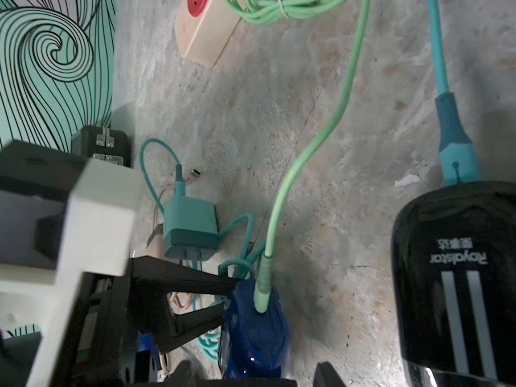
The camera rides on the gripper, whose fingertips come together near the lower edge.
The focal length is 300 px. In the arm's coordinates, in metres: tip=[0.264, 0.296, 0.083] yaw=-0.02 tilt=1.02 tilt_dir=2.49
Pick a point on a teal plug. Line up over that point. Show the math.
Teal plug: pixel (454, 156)
Going straight down, the gripper lands at: (383, 330)
Error right in the picture ≈ 0.038 m
Error up in the picture ≈ 0.069 m
Picture right, in the arm's axes = (cos(yaw), sin(yaw)) = (cos(-0.02), sin(-0.02)) = (1.000, -0.020)
Picture up, in the arm's axes = (-sin(yaw), cos(yaw)) = (0.020, 1.000)
Move = error right × picture right + error up × picture up = 0.038 × (1.000, -0.020) + 0.069 × (0.020, 1.000) = (0.039, 0.068) m
Target = tip + move = (0.264, 0.296) + (0.039, 0.068) = (0.303, 0.364) m
Distance to move = √(0.039² + 0.068²) = 0.078 m
Lined up before the move (within 0.02 m)? 0.078 ≥ 0.02, so no
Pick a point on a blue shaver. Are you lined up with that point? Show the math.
Blue shaver: pixel (253, 336)
Going straight down, the gripper lands at: (383, 330)
Error right in the picture ≈ -0.039 m
Error up in the picture ≈ -0.005 m
Picture right, in the arm's axes = (cos(yaw), sin(yaw)) = (cos(-0.02), sin(-0.02)) = (1.000, -0.020)
Picture up, in the arm's axes = (-sin(yaw), cos(yaw)) = (0.020, 1.000)
Move = error right × picture right + error up × picture up = -0.039 × (1.000, -0.020) + (-0.005) × (0.020, 1.000) = (-0.039, -0.004) m
Target = tip + move = (0.264, 0.296) + (-0.039, -0.004) = (0.225, 0.292) m
Distance to move = √((-0.039)² + (-0.004)²) = 0.039 m
Lined up (within 0.02 m)? 0.039 ≥ 0.02, so no
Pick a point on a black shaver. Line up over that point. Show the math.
Black shaver: pixel (507, 290)
Going straight down, the gripper lands at: (383, 330)
Error right in the picture ≈ 0.053 m
Error up in the picture ≈ 0.028 m
Picture right, in the arm's axes = (cos(yaw), sin(yaw)) = (cos(-0.02), sin(-0.02)) = (1.000, -0.020)
Picture up, in the arm's axes = (-sin(yaw), cos(yaw)) = (0.020, 1.000)
Move = error right × picture right + error up × picture up = 0.053 × (1.000, -0.020) + 0.028 × (0.020, 1.000) = (0.054, 0.027) m
Target = tip + move = (0.264, 0.296) + (0.054, 0.027) = (0.318, 0.323) m
Distance to move = √(0.054² + 0.027²) = 0.060 m
Lined up before the move (within 0.02 m)? 0.060 ≥ 0.02, so no
